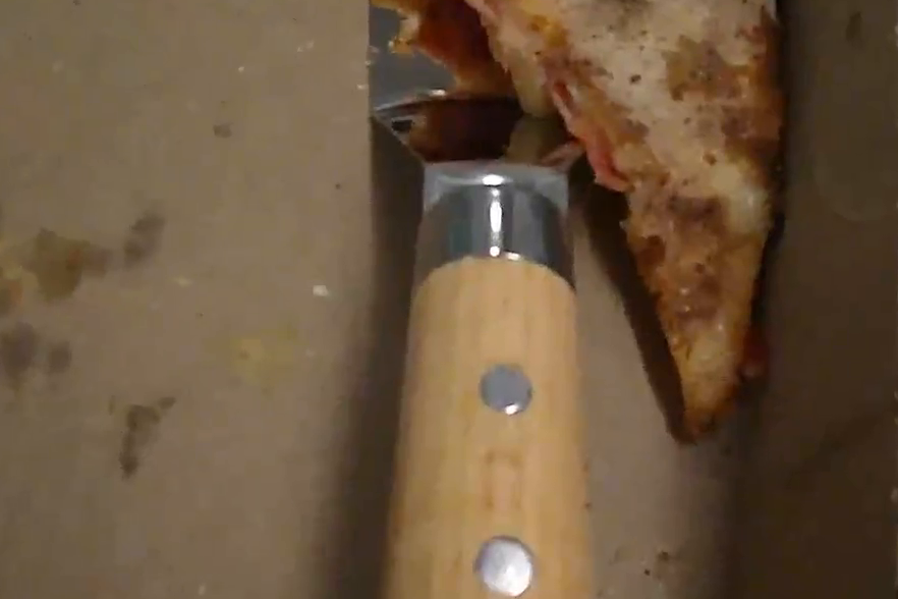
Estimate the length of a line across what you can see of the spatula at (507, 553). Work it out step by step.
Real size ≈ 2.4 cm
Edges: (386, 553), (592, 554)
Size in the image = sqrt((592 - 386)^2 + (554 - 553)^2) = 206 px
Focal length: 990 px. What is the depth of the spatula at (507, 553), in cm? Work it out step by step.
Distance = focal length * real size / size in the image = 990 * 2.4 / 206 = 11.5 cm
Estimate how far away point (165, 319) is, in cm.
14.4
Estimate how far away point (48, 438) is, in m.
0.136
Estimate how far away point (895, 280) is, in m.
0.112
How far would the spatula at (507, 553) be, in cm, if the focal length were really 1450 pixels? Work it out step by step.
Distance = focal length * real size / size in the image = 1450 * 2.4 / 206 = 16.9 cm
